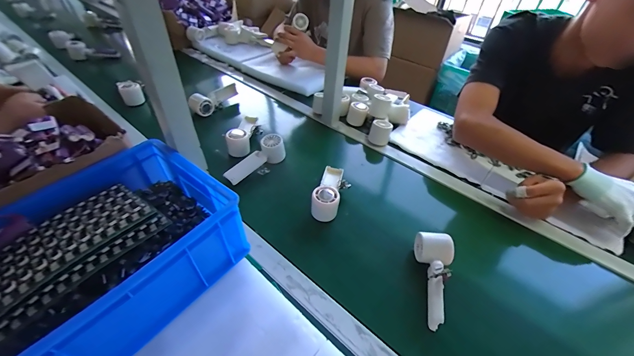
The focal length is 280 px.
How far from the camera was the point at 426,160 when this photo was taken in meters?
0.758

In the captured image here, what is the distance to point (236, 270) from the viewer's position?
448 millimetres

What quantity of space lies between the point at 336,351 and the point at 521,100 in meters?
0.774

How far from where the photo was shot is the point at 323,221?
0.584 metres

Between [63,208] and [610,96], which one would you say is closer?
[63,208]

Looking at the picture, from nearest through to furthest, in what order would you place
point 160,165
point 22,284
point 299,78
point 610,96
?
point 22,284, point 160,165, point 610,96, point 299,78

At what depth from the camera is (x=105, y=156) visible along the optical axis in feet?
1.585

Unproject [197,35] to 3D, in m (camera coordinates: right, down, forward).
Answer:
(-0.526, -0.627, 1.220)

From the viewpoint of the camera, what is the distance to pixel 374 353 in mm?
408

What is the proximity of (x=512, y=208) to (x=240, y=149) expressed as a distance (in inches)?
26.11

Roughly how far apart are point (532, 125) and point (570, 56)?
0.177m

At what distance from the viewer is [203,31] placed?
4.032 feet

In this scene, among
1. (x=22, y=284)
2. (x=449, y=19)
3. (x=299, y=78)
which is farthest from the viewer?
(x=449, y=19)

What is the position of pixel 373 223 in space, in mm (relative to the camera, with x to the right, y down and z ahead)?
(122, 97, 594)

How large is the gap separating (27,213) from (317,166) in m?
0.646

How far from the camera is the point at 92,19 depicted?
1.459m

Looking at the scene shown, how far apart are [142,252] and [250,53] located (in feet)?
3.383

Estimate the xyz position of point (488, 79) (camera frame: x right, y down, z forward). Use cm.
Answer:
(45.9, -26.5, 74.5)

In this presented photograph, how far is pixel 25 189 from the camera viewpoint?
0.413 metres

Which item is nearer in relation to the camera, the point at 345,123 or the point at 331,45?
the point at 331,45

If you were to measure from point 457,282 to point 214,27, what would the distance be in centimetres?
141.5

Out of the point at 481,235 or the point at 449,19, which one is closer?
the point at 481,235

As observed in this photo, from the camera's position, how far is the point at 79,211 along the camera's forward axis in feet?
1.370
